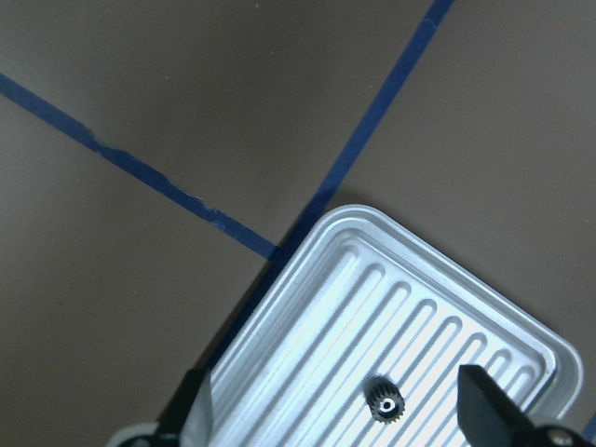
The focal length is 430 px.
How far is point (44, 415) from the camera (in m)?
0.26
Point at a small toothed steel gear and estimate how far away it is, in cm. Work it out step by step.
Location: (386, 402)
Endpoints: (369, 406), (399, 391)
Size in the image = √((399 - 369)² + (406 - 391)²) = 34 px
Real size ≈ 2.0 cm
Distance = focal length × real size / size in the image = 430 × 2.0 / 34 = 25.3 cm
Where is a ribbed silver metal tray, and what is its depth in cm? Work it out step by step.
Location: (367, 302)
Endpoints: (244, 326), (543, 326)
Size in the image = 543 - 244 = 299 px
Real size ≈ 18.0 cm
Distance = focal length × real size / size in the image = 430 × 18.0 / 299 = 25.9 cm
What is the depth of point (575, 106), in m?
0.26
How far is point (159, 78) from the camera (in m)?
0.24
